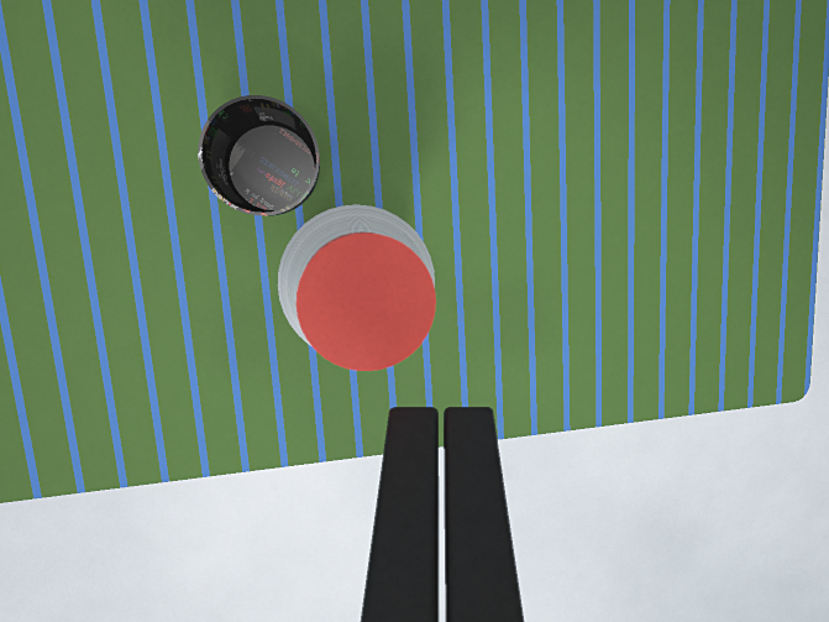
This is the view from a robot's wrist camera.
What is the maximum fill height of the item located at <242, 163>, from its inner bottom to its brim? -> 4 cm
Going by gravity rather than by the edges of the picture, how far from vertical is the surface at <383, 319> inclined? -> 90°
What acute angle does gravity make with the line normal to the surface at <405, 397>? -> 0°
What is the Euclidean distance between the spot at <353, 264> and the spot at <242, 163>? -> 13 cm
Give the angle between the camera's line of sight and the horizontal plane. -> 78°
